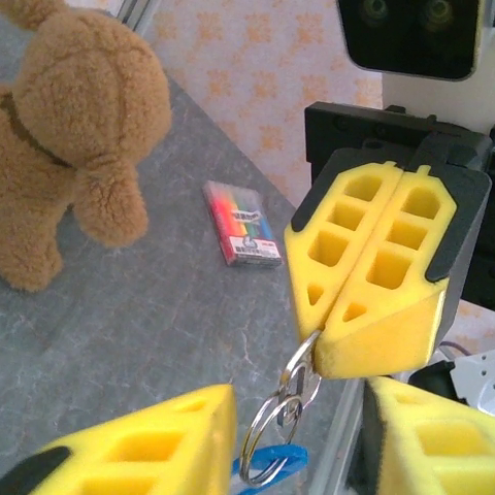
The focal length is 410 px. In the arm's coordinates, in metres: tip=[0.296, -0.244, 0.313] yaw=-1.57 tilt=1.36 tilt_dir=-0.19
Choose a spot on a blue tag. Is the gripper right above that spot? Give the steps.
Blue tag: pixel (295, 454)
Going straight down, the gripper lands at: (287, 407)
Gap right in the picture: about 0.013 m
Gap up in the picture: about -0.004 m
Picture right, in the arm's axes = (cos(yaw), sin(yaw)) = (cos(-1.57), sin(-1.57)) = (0.001, -1.000)
Picture up, in the arm's axes = (-sin(yaw), cos(yaw)) = (1.000, 0.001)
Move = gap right * picture right + gap up * picture up = 0.013 * (0.001, -1.000) + (-0.004) * (1.000, 0.001) = (-0.004, -0.013) m
New position = tip + move = (0.296, -0.244) + (-0.004, -0.013) = (0.292, -0.257) m
Length of the move = sqrt((-0.004)^2 + (-0.013)^2) = 0.014 m
Lined up (within 0.02 m)? 0.014 < 0.02, so yes
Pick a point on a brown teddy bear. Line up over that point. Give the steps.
Brown teddy bear: pixel (63, 134)
Going straight down, the gripper lands at: (287, 407)
Gap right in the picture: about -0.104 m
Gap up in the picture: about 0.221 m
Picture right, in the arm's axes = (cos(yaw), sin(yaw)) = (cos(-1.57), sin(-1.57)) = (0.001, -1.000)
Picture up, in the arm's axes = (-sin(yaw), cos(yaw)) = (1.000, 0.001)
Move = gap right * picture right + gap up * picture up = -0.104 * (0.001, -1.000) + 0.221 * (1.000, 0.001) = (0.221, 0.104) m
New position = tip + move = (0.296, -0.244) + (0.221, 0.104) = (0.517, -0.140) m
Length of the move = sqrt(0.221^2 + 0.104^2) = 0.244 m
Lined up already (within 0.02 m)? 0.244 >= 0.02, so no
